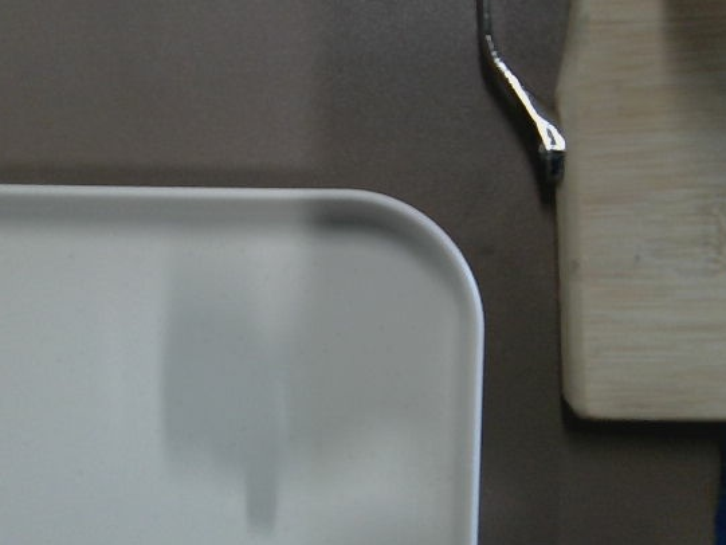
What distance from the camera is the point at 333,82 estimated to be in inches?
6.50

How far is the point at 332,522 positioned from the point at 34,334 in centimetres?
10.2

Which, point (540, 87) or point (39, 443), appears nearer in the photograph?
point (540, 87)

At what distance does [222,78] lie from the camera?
0.555ft

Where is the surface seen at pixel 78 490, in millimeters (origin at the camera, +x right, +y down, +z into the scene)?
(-83, 64, 182)

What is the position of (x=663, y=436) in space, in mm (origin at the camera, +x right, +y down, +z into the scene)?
(76, 42, 160)

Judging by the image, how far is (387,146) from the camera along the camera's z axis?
164 millimetres

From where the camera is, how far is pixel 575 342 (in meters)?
0.15

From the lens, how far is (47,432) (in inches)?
7.18

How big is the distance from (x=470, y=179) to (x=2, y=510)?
16.8 centimetres

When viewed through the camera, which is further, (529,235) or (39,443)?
(39,443)

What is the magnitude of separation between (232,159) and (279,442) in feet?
0.26

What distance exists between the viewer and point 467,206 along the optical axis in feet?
0.53

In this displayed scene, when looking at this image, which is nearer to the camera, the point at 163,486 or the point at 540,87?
the point at 540,87

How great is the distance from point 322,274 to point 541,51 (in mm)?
81

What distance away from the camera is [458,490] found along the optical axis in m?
0.17

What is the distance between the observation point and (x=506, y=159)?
16.0 cm

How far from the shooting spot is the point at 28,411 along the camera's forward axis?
183mm

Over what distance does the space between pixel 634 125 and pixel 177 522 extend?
16.0 centimetres

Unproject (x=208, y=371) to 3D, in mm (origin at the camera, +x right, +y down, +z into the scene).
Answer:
(-43, 28, 175)
